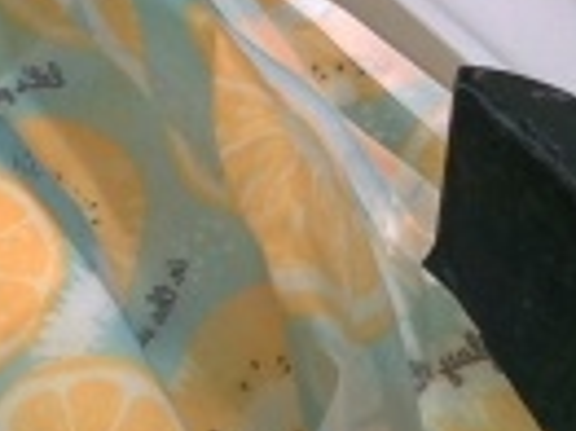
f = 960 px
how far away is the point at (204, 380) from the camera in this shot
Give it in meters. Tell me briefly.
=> The range from the camera to the point at (204, 380) is 0.19 meters.
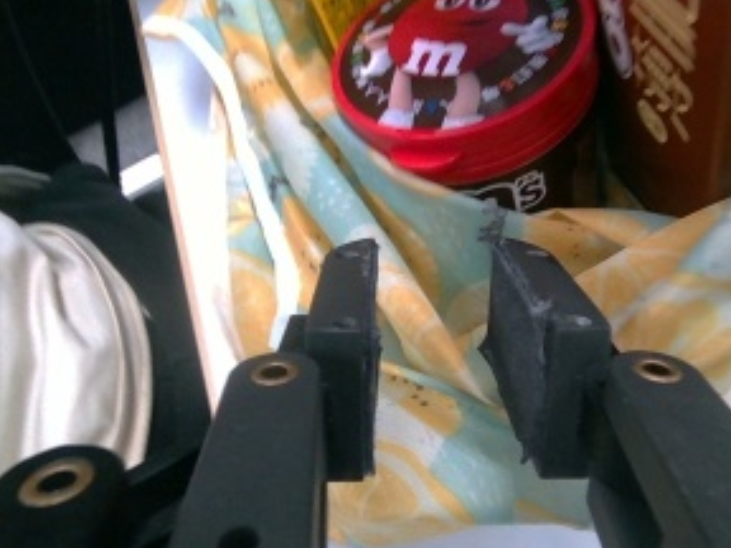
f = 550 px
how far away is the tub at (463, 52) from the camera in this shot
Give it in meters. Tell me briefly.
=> The range from the camera to the tub at (463, 52) is 0.12 meters.
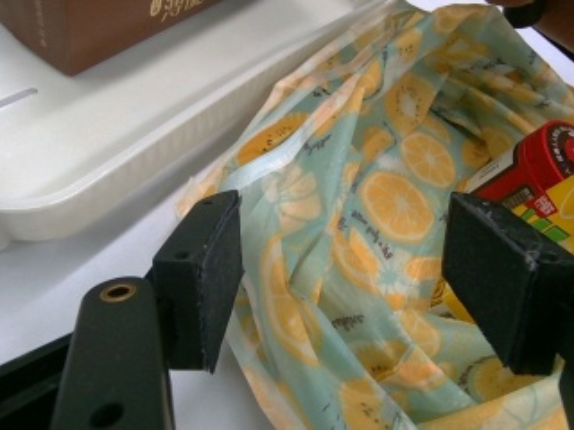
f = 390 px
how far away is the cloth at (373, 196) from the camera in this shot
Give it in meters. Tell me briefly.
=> The range from the camera to the cloth at (373, 196) is 0.24 meters.
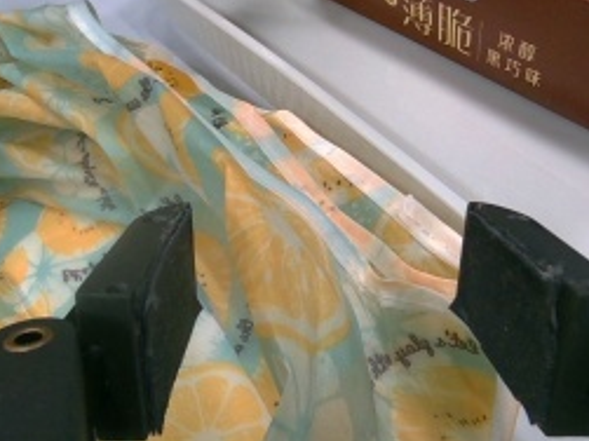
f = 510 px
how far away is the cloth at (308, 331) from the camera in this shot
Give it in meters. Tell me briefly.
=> The range from the camera to the cloth at (308, 331) is 0.10 meters.
